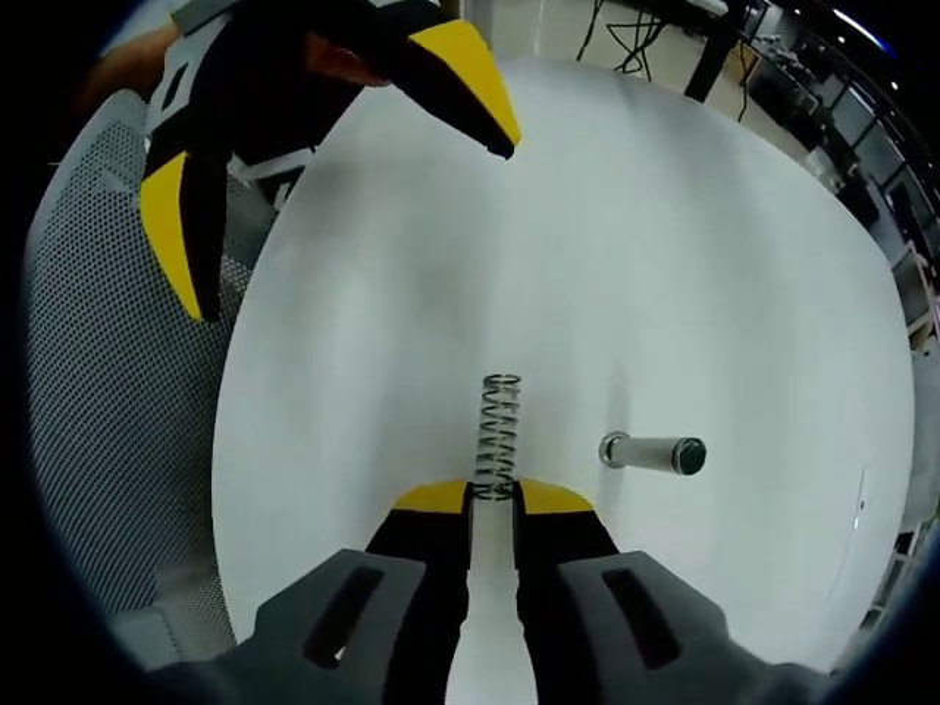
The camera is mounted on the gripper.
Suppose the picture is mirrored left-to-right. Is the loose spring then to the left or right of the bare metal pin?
right

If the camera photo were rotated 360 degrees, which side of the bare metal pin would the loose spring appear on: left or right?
left

